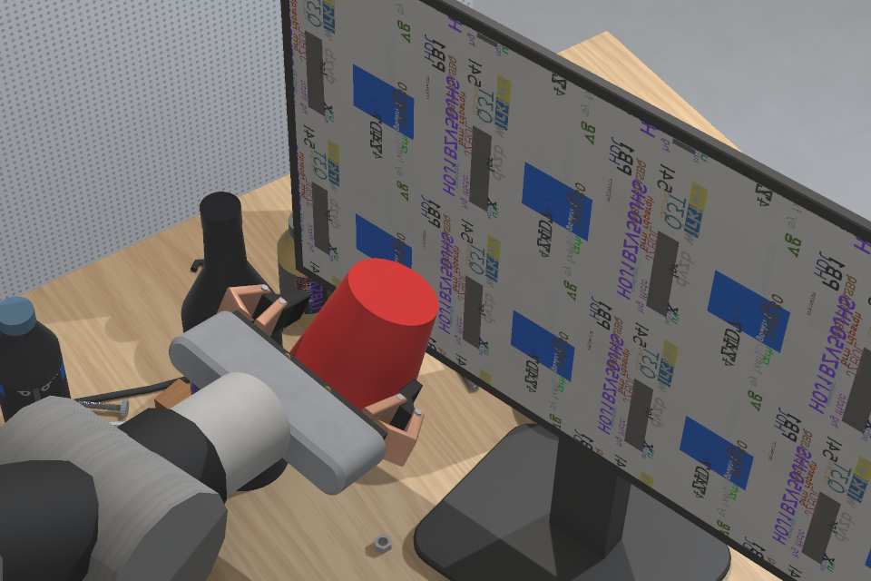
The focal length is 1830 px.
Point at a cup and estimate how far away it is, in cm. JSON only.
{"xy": [371, 331], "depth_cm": 116.1}
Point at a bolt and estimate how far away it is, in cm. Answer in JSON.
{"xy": [109, 407], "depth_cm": 156.4}
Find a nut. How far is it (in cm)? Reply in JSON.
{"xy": [383, 547], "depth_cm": 147.7}
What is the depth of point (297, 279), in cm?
159.6
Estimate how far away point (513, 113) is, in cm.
118.8
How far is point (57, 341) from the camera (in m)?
1.47
